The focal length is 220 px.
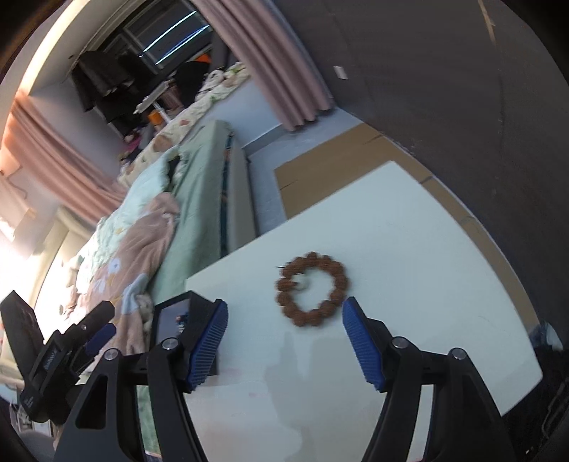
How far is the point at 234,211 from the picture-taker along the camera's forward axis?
0.848m

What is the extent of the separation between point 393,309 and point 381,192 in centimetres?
16.6

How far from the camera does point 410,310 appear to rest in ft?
0.618

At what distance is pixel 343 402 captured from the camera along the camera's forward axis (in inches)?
6.69

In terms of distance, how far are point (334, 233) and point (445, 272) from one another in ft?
0.511

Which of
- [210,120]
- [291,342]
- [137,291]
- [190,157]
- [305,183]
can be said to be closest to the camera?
[291,342]

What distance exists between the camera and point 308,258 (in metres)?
0.272

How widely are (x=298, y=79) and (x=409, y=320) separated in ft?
5.317

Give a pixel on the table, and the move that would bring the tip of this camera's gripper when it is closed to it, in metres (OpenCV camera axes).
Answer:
(409, 284), offset (0.132, 0.008, 0.074)

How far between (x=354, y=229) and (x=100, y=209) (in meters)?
2.390

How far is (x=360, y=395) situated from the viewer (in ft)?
0.548

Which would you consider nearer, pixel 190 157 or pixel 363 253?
pixel 363 253

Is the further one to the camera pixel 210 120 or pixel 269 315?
pixel 210 120

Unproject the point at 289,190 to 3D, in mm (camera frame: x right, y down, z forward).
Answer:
(26, -289, 1180)

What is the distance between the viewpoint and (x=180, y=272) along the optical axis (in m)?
0.461

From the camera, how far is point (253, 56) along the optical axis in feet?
3.398

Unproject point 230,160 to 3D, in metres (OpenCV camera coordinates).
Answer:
(-0.308, -0.474, 1.163)

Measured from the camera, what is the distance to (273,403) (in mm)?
202
